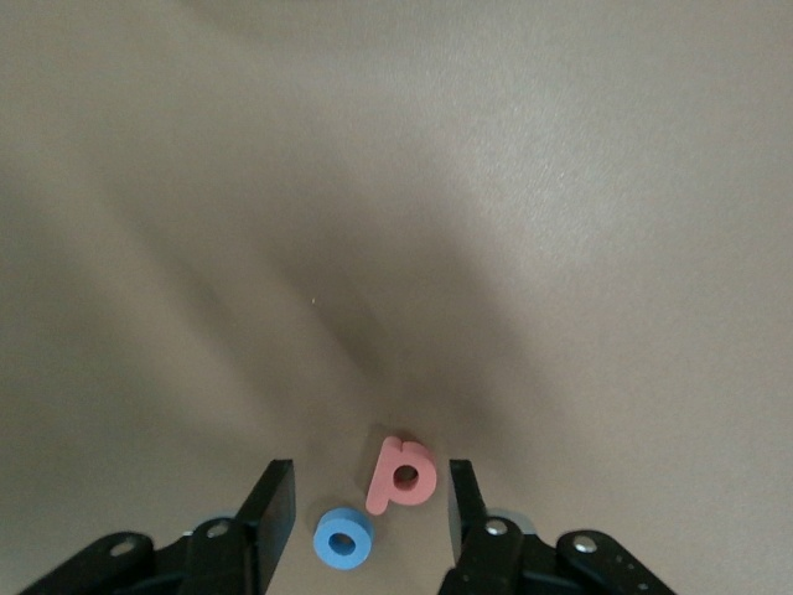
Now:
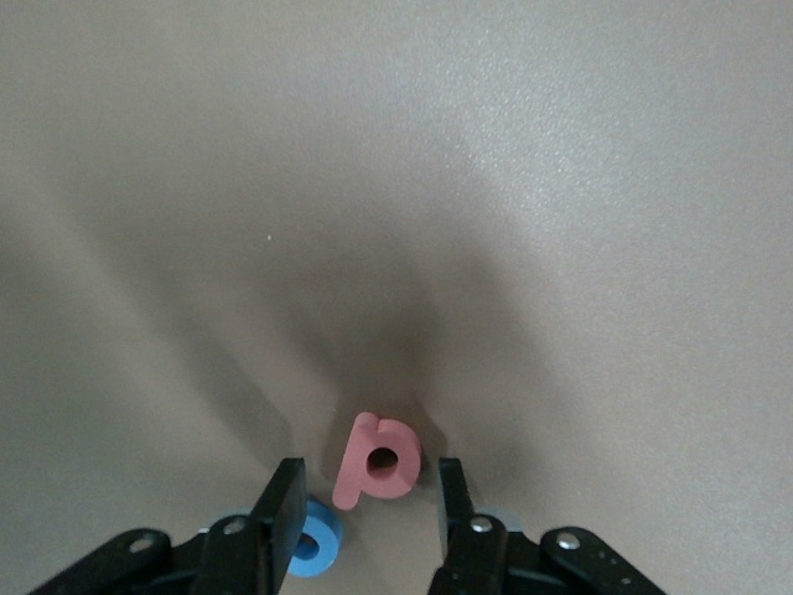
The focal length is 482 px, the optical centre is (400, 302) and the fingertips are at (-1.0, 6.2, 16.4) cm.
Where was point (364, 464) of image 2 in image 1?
[391, 477]
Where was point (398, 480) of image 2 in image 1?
[419, 491]
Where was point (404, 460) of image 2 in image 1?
[424, 475]
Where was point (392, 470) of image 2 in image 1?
[413, 482]
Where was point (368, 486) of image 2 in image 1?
[394, 495]
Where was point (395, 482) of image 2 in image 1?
[417, 493]
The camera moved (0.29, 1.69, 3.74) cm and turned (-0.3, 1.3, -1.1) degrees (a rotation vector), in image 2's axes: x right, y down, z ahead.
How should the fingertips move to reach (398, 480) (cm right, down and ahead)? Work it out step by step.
Match in image 1: (419, 491)
Lens distortion: small
Without the rotation = (419, 491) rotated by (0.3, -1.3, 1.1) degrees = (404, 488)
Disparity in y = 488 - 480 = 8 px, too small to triangulate
Depth ≈ 15.5 cm
Right of the camera = (x - centre x) × depth / focal length = (398 - 400) × 15.5 / 482 = -0.1 cm
Down from the camera = (y - centre y) × depth / focal length = (480 - 302) × 15.5 / 482 = 5.7 cm
Offset = (right, down, depth) - fingertips = (-0.1, 5.7, 15.5) - (-1.0, 6.2, 16.4) = (0.9, -0.5, -0.9) cm
Would the fingertips close on that exact spot? yes
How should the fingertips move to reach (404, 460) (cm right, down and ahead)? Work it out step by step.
Match in image 1: (424, 475)
Lens distortion: small
Without the rotation = (424, 475) rotated by (0.3, -1.3, 1.1) degrees = (410, 472)
Disparity in y = 472 - 460 = 12 px
Pixels from centre = 472 - 302 = 170 px
Depth = (focal length × move down - pixels from centre × move ahead) / disparity = (482 × 1.69 - 170 × 3.74) / 12 = (814.58 - 635.8) / 12 = 178.78 / 12 = 14.9 cm
Right of the camera = (x - centre x) × depth / focal length = (404 - 400) × 14.9 / 482 = 0.1 cm
Down from the camera = (y - centre y) × depth / focal length = (460 - 302) × 14.9 / 482 = 4.9 cm
Offset = (right, down, depth) - fingertips = (0.1, 4.9, 14.9) - (-1.0, 6.2, 16.4) = (1.1, -1.3, -1.5) cm
Would the fingertips close on that exact spot? maybe
